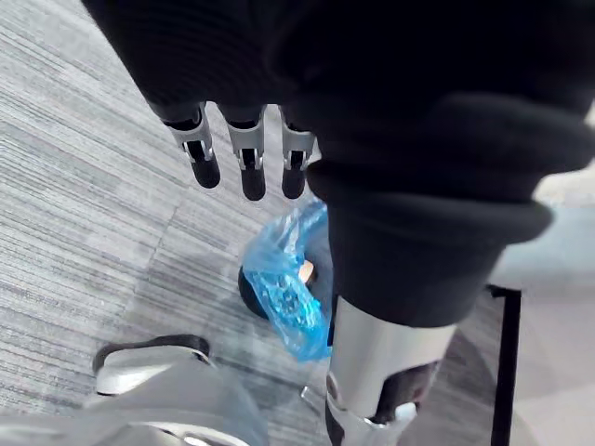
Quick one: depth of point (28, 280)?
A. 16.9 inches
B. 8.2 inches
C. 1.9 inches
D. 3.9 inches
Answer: A
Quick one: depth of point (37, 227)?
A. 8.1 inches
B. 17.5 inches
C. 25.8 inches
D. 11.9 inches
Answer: B
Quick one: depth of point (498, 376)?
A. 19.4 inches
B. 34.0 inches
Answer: B
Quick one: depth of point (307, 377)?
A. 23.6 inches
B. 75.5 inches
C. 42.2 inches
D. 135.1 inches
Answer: A
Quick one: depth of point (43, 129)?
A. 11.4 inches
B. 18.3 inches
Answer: B
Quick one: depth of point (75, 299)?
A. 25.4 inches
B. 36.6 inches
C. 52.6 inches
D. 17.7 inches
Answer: D
